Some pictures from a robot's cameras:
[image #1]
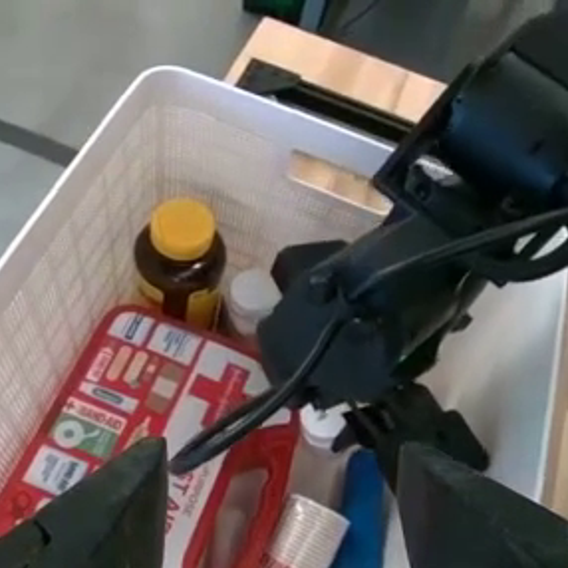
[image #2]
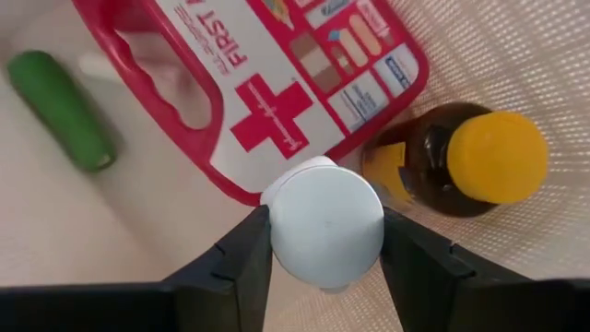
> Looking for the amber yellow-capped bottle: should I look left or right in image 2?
right
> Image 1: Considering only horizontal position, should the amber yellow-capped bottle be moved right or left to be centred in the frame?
right
